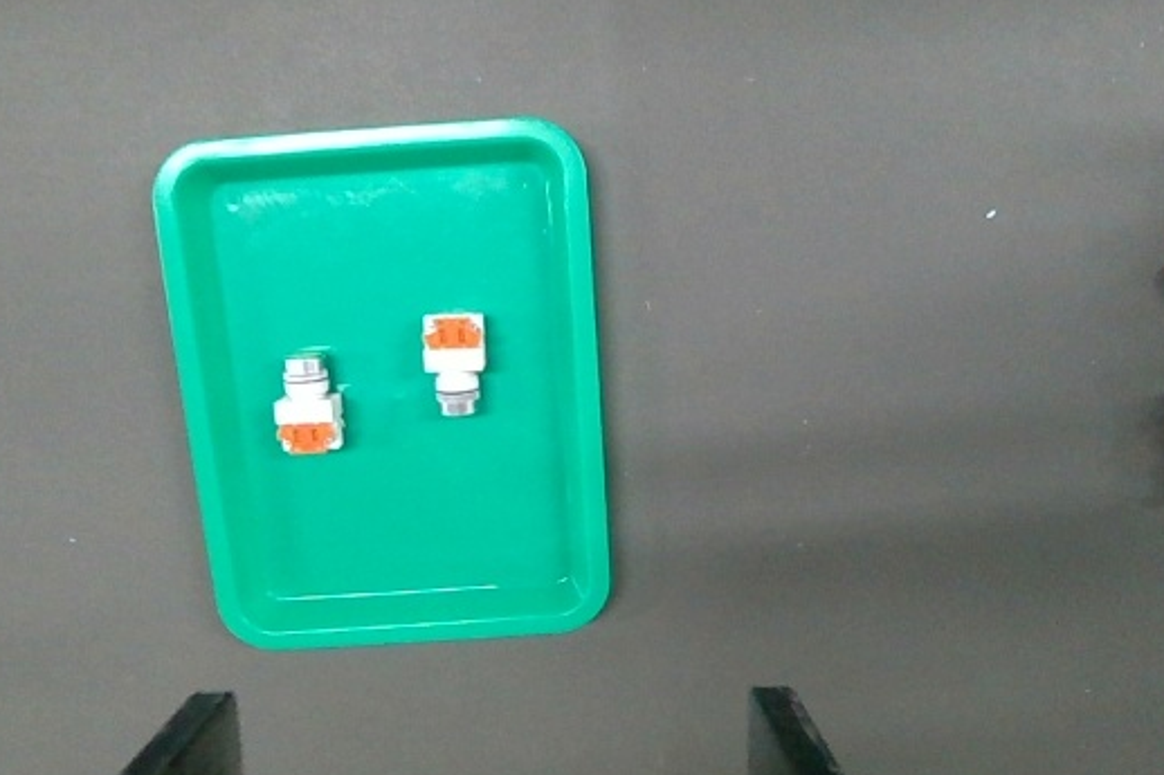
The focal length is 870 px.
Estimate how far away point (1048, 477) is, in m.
0.59
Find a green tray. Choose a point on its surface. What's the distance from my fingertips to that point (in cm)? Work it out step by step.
Where the fingertips would meet: at (498, 747), depth: about 16.4 cm
Green tray: at (443, 526), depth: about 59.8 cm
Ahead = object depth - fingertip depth = 59.8 - 16.4 = 43.4 cm
Right of the fingertips: about -6.5 cm
Down from the fingertips: about 1.2 cm
Distance = sqrt(ahead^2 + right^2 + down^2) = sqrt(43.4^2 + (-6.5)^2 + 1.2^2) = 43.9 cm
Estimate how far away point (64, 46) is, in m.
0.53
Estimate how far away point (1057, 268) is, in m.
0.56
